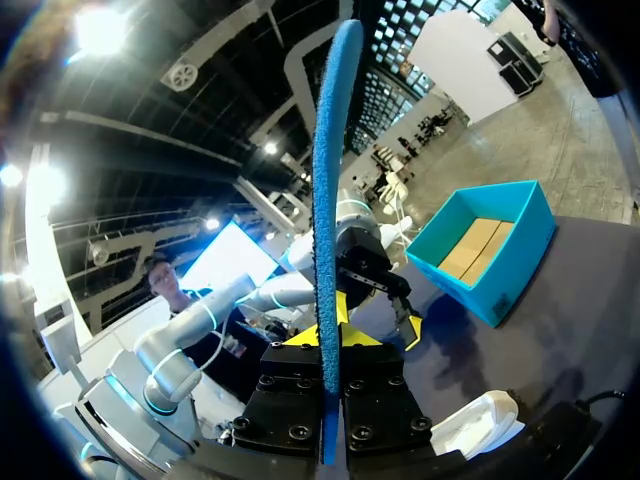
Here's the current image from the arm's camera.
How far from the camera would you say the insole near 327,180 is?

0.06m

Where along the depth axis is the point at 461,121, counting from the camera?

4.87m

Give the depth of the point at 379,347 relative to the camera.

0.08m

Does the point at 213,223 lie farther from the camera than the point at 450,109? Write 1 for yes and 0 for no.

1

